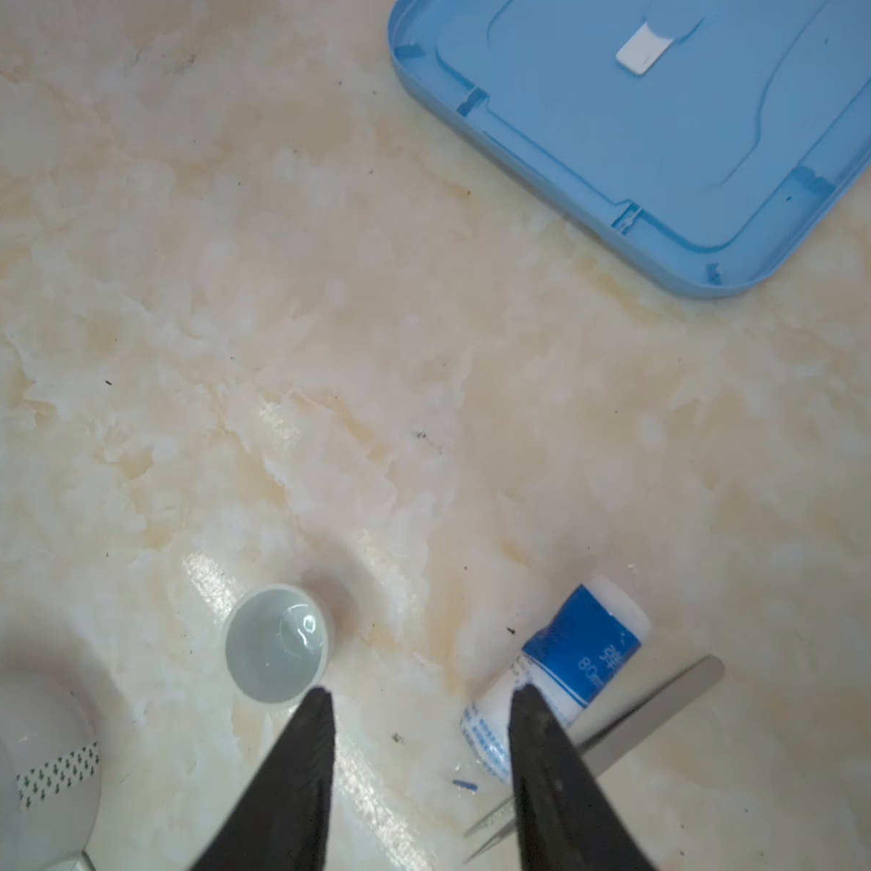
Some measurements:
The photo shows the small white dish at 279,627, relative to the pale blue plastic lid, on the left.
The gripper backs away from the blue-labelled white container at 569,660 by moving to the left.
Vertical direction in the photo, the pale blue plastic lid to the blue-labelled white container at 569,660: down.
